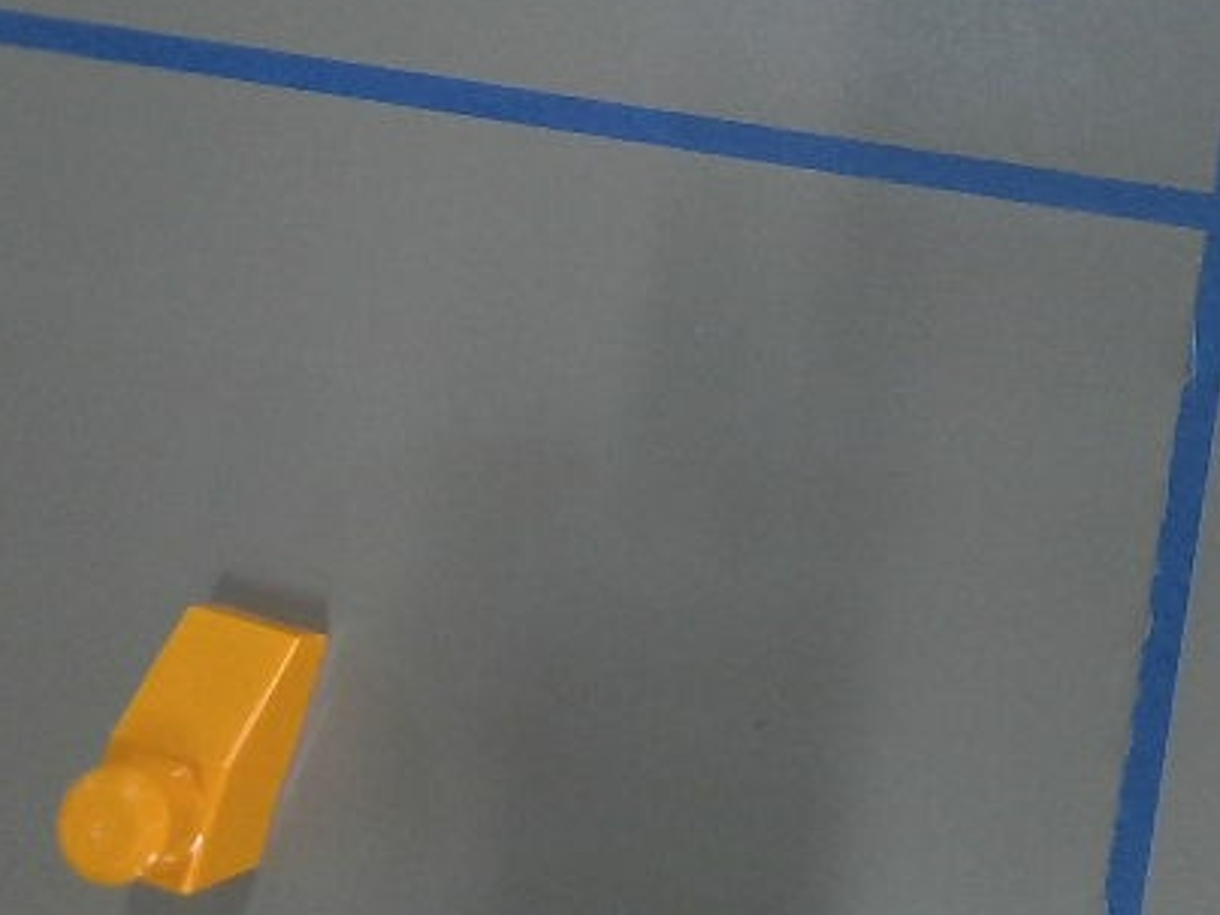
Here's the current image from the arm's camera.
### How wide is the orange block seen at 170,816 from the gripper's point of view? Tell me briefly.
The width across the orange block seen at 170,816 works out to 4.3 centimeters.

### how long is the orange block seen at 170,816
Tell me briefly.
A ruler laid along the orange block seen at 170,816 would read about 6.7 centimeters.

